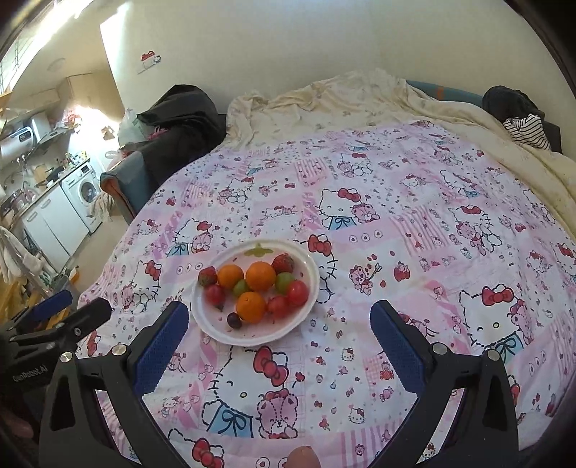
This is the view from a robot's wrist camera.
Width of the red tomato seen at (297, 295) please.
about 1.2 inches
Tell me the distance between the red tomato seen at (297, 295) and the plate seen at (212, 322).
about 5.1 inches
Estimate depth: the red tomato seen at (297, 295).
about 11.5 inches
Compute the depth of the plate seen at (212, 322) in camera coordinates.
about 11.8 inches
